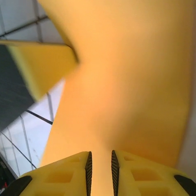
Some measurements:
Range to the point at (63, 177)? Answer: 0.071 meters
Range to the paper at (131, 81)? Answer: 0.088 meters
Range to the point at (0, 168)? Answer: 0.457 meters
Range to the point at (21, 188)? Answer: 0.056 meters
